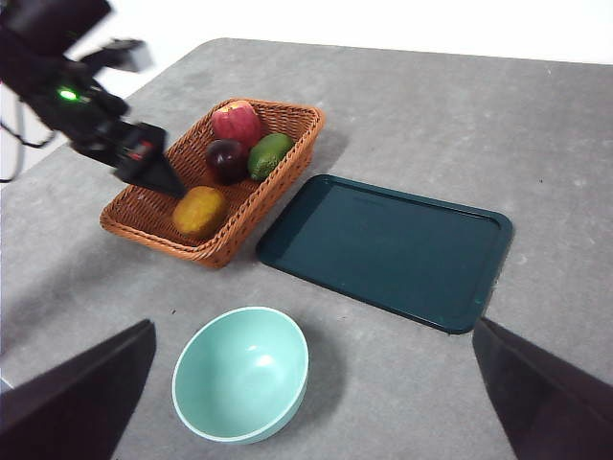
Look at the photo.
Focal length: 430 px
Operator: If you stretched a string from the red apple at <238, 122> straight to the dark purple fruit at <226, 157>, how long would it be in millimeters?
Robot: 65 millimeters
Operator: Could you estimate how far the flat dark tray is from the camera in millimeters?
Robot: 489 millimeters
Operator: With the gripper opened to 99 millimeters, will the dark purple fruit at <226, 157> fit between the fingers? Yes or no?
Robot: Yes
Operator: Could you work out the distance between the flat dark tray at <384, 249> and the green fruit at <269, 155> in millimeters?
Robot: 199 millimeters
